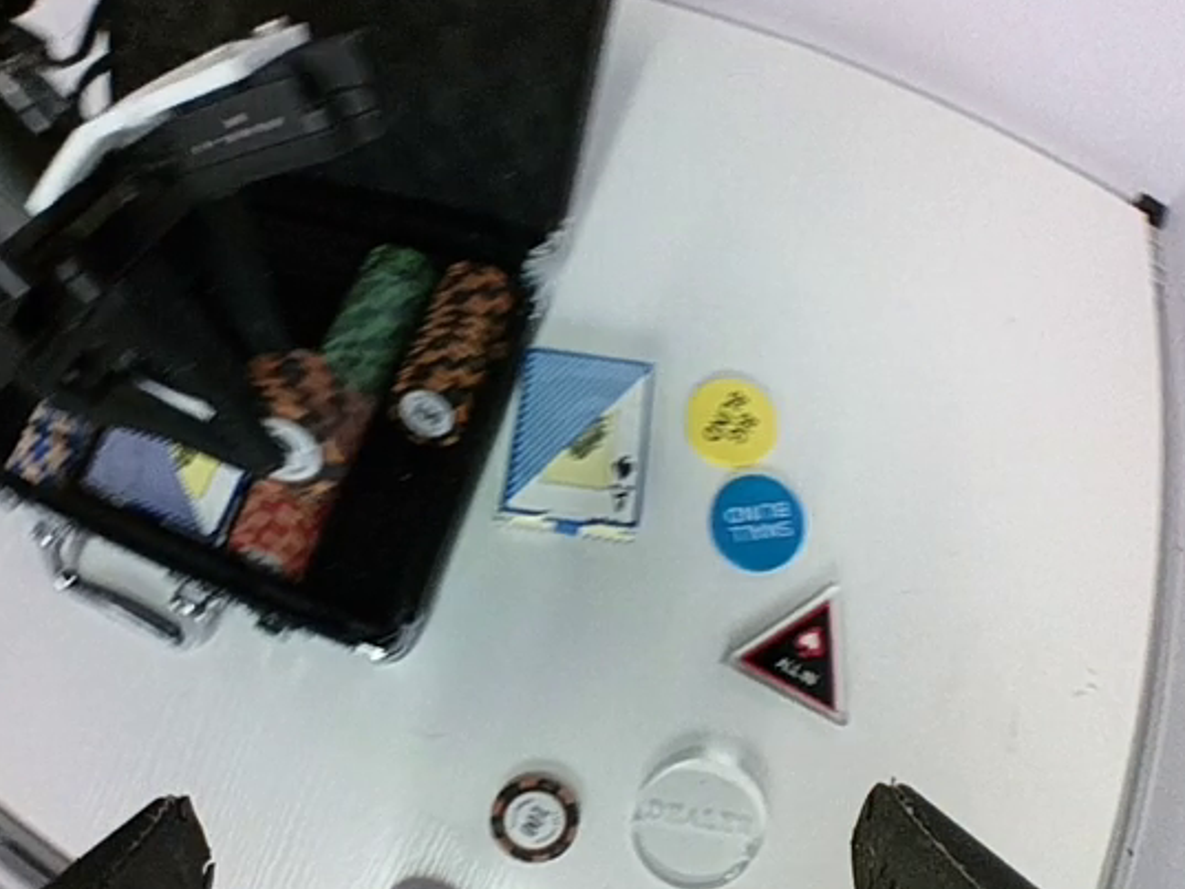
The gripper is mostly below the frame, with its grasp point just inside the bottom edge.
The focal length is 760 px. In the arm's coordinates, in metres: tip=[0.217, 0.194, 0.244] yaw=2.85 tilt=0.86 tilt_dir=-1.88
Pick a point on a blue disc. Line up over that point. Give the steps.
Blue disc: at (755, 519)
Where the gripper would land: (519, 791)
Error right in the picture ≈ 0.121 m
Error up in the picture ≈ 0.126 m
Picture right, in the arm's axes = (cos(yaw), sin(yaw)) = (cos(2.85), sin(2.85)) = (-0.958, 0.287)
Picture up, in the arm's axes = (-sin(yaw), cos(yaw)) = (-0.287, -0.958)
Move = error right × picture right + error up × picture up = 0.121 × (-0.958, 0.287) + 0.126 × (-0.287, -0.958) = (-0.152, -0.086) m
New position = tip + move = (0.217, 0.194) + (-0.152, -0.086) = (0.065, 0.108) m
Length of the move = √((-0.152)² + (-0.086)²) = 0.175 m
Already lined up (within 0.02 m)? 0.175 ≥ 0.02, so no
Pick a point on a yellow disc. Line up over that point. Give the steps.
Yellow disc: at (731, 420)
Where the gripper would land: (519, 791)
Error right in the picture ≈ 0.115 m
Error up in the picture ≈ 0.181 m
Picture right, in the arm's axes = (cos(yaw), sin(yaw)) = (cos(2.85), sin(2.85)) = (-0.958, 0.287)
Picture up, in the arm's axes = (-sin(yaw), cos(yaw)) = (-0.287, -0.958)
Move = error right × picture right + error up × picture up = 0.115 × (-0.958, 0.287) + 0.181 × (-0.287, -0.958) = (-0.162, -0.140) m
New position = tip + move = (0.217, 0.194) + (-0.162, -0.140) = (0.055, 0.054) m
Length of the move = √((-0.162)² + (-0.140)²) = 0.214 m
Already lined up (within 0.02 m)? 0.214 ≥ 0.02, so no
